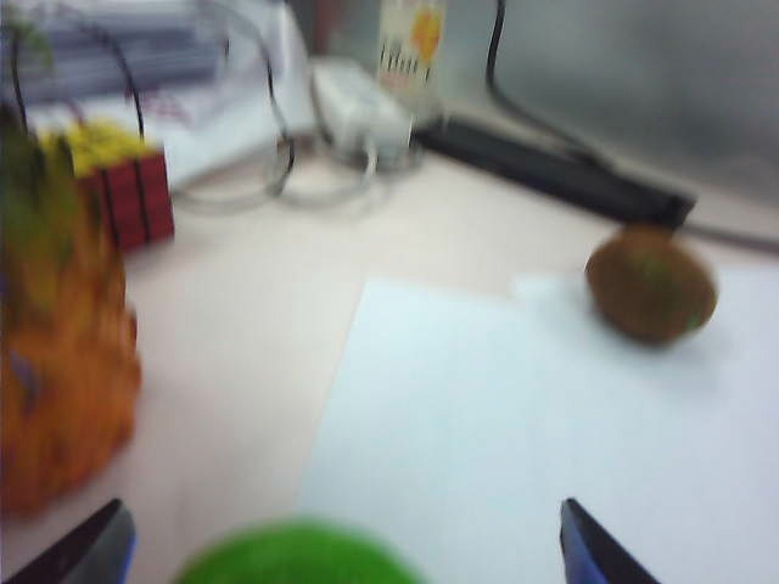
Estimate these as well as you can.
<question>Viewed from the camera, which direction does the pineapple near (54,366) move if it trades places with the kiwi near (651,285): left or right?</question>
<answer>Right</answer>
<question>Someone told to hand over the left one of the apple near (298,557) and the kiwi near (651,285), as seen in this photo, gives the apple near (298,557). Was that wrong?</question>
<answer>No</answer>
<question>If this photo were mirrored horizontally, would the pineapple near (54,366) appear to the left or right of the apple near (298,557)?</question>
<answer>Right</answer>
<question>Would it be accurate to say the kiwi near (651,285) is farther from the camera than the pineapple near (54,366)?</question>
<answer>Yes</answer>
